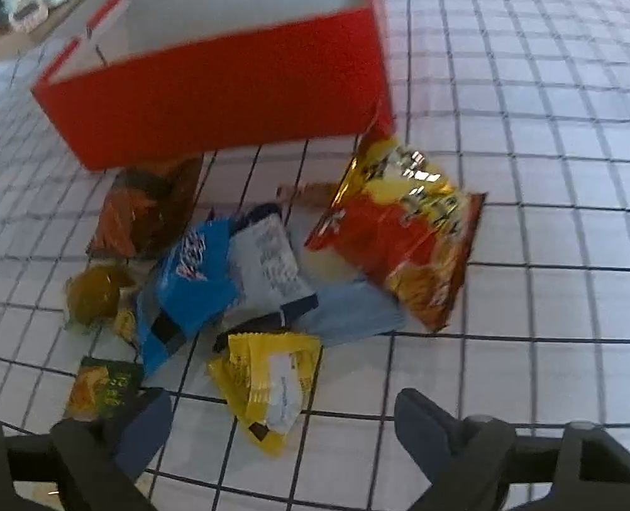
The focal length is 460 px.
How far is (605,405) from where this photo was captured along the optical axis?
0.639 ft

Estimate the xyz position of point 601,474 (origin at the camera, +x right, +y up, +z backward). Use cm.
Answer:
(5.7, -4.1, -7.1)

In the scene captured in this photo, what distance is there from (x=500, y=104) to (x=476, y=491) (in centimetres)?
34.1

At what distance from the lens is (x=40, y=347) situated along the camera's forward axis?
0.957 ft

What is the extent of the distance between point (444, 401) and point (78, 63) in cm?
41.1

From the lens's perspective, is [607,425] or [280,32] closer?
[607,425]

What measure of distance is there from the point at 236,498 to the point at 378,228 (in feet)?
0.486

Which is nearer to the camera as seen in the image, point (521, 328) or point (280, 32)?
point (521, 328)

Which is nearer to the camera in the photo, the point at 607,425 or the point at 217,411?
the point at 607,425

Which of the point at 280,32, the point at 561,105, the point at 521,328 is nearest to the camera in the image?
the point at 521,328

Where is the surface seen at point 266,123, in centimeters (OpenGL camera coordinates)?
(-3.5, 10.0, -34.2)

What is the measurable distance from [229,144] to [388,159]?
0.180 metres

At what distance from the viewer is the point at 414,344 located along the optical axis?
239 mm

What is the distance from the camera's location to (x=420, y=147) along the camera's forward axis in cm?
32.7

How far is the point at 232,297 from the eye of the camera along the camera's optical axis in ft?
0.728

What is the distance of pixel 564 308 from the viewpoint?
9.12 inches

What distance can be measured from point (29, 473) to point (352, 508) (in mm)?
162

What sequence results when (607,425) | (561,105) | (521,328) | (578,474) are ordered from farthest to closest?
(561,105), (521,328), (607,425), (578,474)

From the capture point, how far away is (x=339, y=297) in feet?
0.817

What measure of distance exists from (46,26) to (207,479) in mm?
900

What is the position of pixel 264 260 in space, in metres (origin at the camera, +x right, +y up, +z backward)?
(-0.028, -0.003, -0.260)

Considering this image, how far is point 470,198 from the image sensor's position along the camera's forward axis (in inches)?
11.08

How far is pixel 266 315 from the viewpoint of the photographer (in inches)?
9.70
